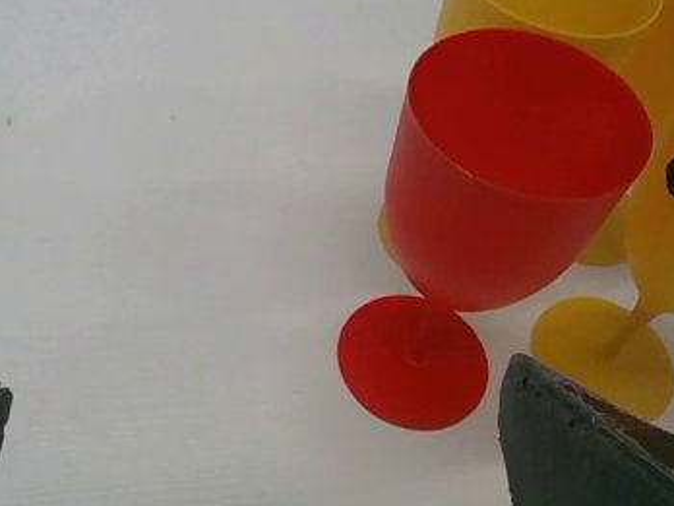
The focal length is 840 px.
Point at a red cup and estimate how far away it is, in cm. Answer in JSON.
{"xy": [525, 136], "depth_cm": 32.0}
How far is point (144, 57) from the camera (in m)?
0.515
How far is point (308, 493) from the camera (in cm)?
36.5
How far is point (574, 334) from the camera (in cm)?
43.0
